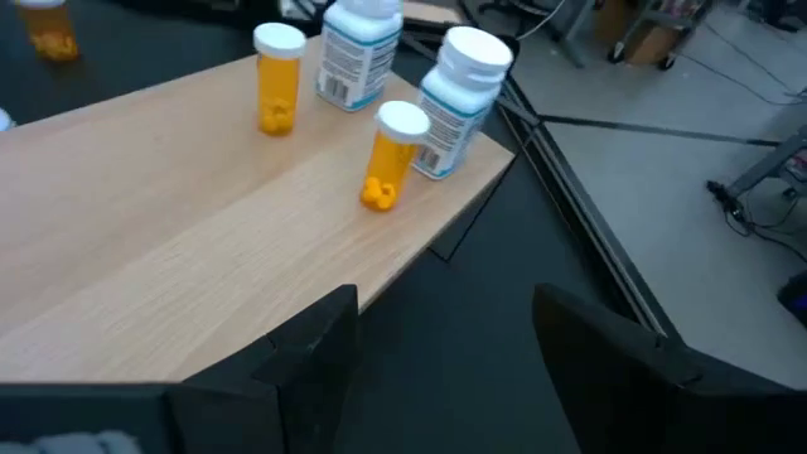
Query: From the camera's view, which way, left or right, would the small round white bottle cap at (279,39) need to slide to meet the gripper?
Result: Right.
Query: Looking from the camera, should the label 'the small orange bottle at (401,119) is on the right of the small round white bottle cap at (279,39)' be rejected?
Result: No.
